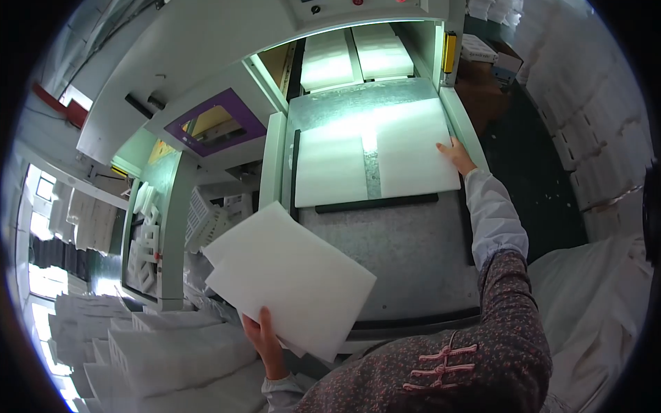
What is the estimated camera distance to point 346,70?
0.869 m

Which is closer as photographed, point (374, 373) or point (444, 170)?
point (374, 373)

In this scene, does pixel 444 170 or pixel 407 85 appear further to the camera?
pixel 407 85

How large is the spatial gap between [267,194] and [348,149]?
325 millimetres

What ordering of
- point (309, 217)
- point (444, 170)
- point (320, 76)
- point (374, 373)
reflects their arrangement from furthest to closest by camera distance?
point (320, 76) → point (309, 217) → point (444, 170) → point (374, 373)

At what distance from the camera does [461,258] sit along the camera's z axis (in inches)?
20.85

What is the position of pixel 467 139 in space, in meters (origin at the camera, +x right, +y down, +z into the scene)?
(0.472, -0.236, 0.602)

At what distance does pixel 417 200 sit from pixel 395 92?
0.474m

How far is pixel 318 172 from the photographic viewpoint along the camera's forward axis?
705 millimetres

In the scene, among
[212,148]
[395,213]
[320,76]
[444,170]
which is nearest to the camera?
[444,170]

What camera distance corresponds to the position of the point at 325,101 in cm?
84.0

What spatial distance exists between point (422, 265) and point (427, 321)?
6.92 inches

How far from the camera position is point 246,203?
1740 mm

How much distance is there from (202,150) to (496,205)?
1.310 metres

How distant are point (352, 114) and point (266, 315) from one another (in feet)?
2.359

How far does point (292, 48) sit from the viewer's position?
105.4 centimetres

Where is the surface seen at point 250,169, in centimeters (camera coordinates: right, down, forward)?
(-56.6, -26.3, 142.6)

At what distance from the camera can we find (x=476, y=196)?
1.199ft

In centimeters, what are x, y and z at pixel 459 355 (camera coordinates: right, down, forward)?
(14.5, 16.8, 16.4)

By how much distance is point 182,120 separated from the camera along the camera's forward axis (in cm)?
79.0

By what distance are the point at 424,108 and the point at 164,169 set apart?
146.8 centimetres

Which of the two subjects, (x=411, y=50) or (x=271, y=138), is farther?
(x=411, y=50)

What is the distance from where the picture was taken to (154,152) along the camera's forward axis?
1259 mm
